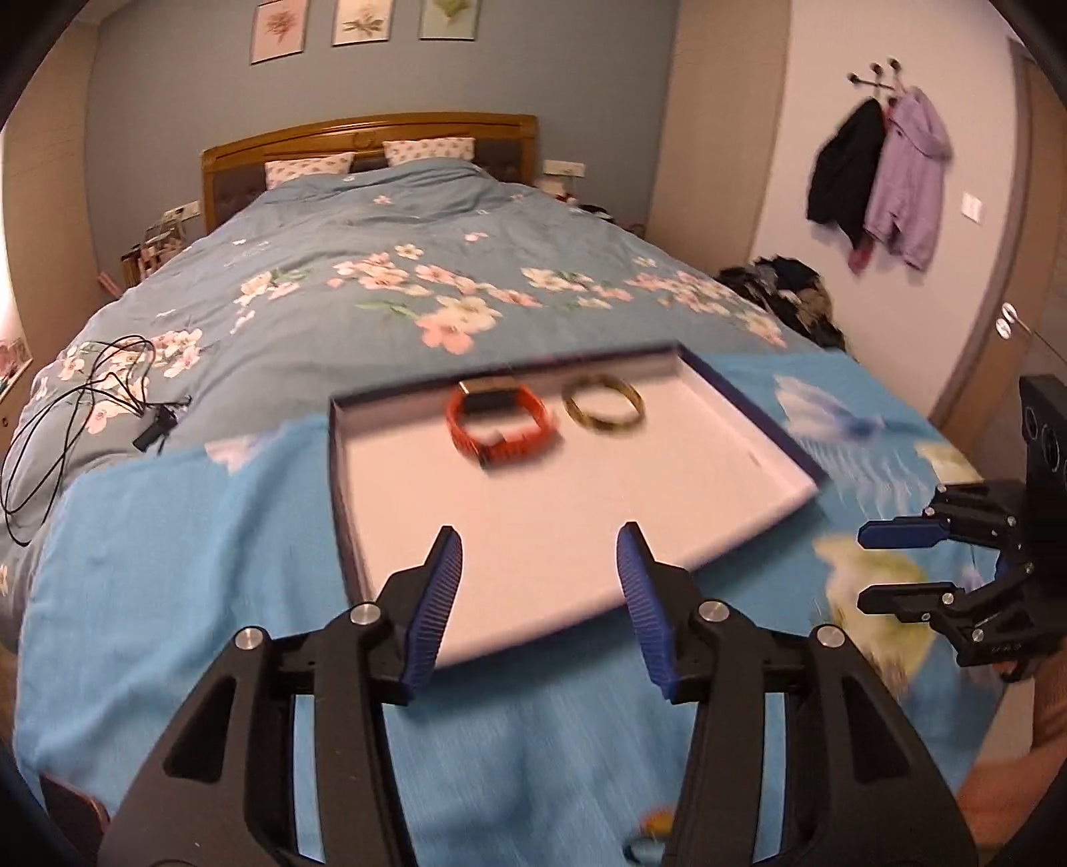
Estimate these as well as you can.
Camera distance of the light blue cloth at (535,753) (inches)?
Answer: 5.2
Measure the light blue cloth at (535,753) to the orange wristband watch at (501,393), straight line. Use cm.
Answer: 22.5
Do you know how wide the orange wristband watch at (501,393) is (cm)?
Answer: 6.9
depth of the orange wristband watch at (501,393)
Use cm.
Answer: 28.8
